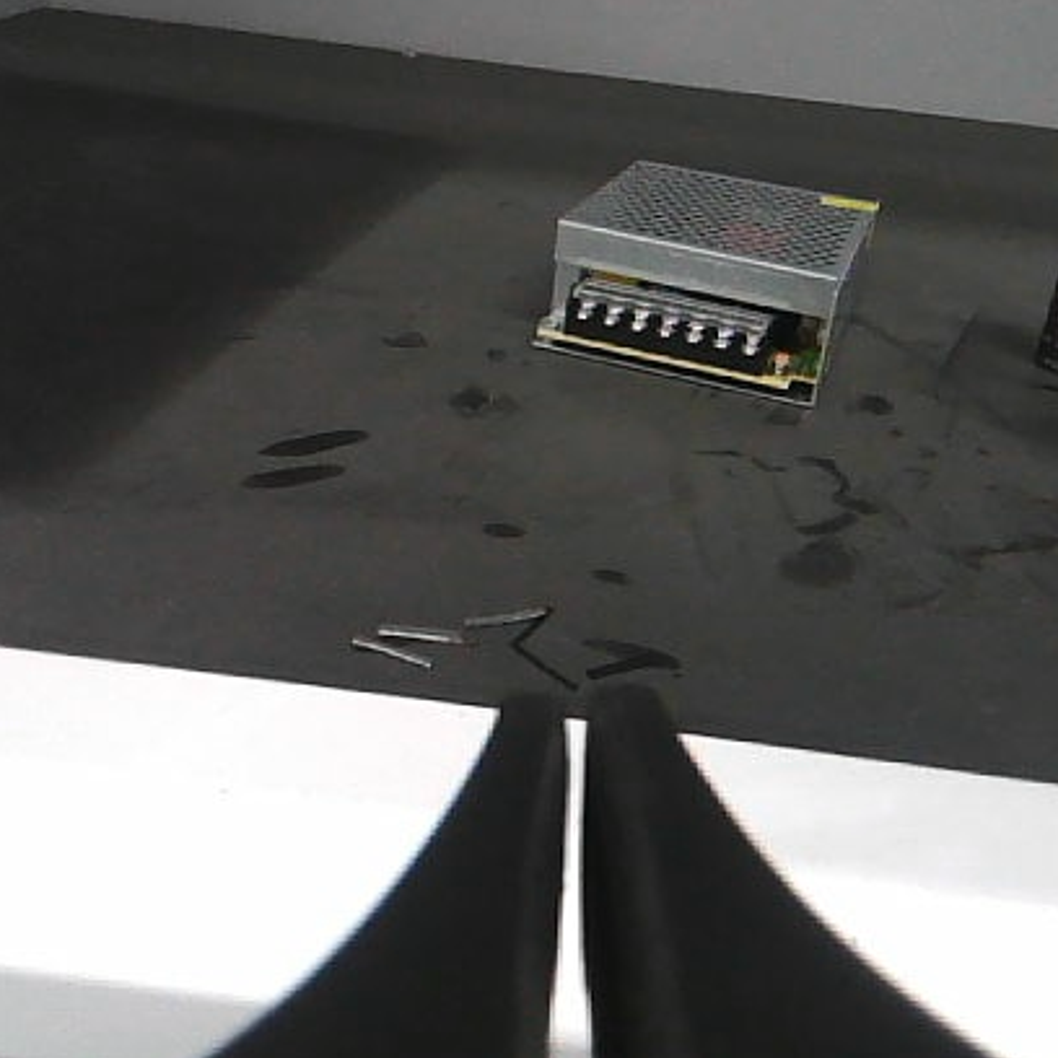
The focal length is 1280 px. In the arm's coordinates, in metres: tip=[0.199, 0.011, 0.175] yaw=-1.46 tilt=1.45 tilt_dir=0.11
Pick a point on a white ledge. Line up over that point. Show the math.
White ledge: at (89, 763)
Spot straight below the gripper: below the picture
Gap right in the picture ≈ -0.074 m
Gap up in the picture ≈ 0.071 m
Picture right, in the arm's axes = (cos(yaw), sin(yaw)) = (cos(-1.46), sin(-1.46)) = (0.111, -0.994)
Picture up, in the arm's axes = (-sin(yaw), cos(yaw)) = (0.994, 0.111)
Move = gap right * picture right + gap up * picture up = -0.074 * (0.111, -0.994) + 0.071 * (0.994, 0.111) = (0.062, 0.081) m
New position = tip + move = (0.199, 0.011) + (0.062, 0.081) = (0.261, 0.092) m
Distance to move = sqrt(0.062^2 + 0.081^2) = 0.102 m
Lined up before the move (within 0.02 m)? 0.102 >= 0.02, so no
